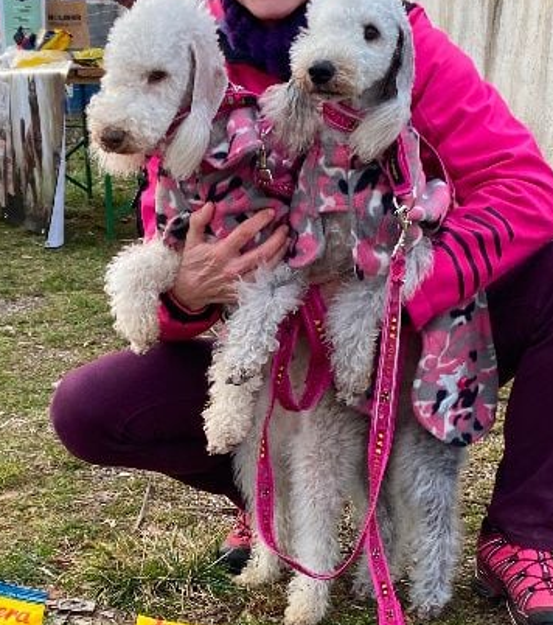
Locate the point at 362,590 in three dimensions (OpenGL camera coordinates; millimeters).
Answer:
(166, -544, -2154)

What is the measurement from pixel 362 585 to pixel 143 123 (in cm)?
104

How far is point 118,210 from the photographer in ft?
22.6

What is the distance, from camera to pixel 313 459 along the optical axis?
6.35 feet

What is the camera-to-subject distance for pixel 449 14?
688cm

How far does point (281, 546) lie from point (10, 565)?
0.62m

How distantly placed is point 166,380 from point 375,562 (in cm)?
50

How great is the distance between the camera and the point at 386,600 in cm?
187

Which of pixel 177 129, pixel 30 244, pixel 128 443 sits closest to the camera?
pixel 177 129

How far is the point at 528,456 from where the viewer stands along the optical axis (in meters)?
2.05

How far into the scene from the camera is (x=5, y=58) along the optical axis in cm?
626

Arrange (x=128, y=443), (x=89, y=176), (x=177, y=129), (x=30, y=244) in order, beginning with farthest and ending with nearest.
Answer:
(x=89, y=176) → (x=30, y=244) → (x=128, y=443) → (x=177, y=129)

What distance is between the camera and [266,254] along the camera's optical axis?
1.81 meters

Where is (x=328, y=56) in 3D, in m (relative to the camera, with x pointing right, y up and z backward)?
(0.08, 0.39, -1.59)

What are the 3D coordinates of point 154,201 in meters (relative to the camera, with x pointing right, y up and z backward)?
(-0.23, 0.21, -1.95)

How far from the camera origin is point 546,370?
1984mm

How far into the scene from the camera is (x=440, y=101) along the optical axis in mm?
1909

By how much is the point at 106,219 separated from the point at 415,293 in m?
4.62

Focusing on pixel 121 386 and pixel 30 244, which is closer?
pixel 121 386

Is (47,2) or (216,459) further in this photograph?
(47,2)

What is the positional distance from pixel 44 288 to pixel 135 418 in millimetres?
3115

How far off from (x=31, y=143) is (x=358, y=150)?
4443 millimetres
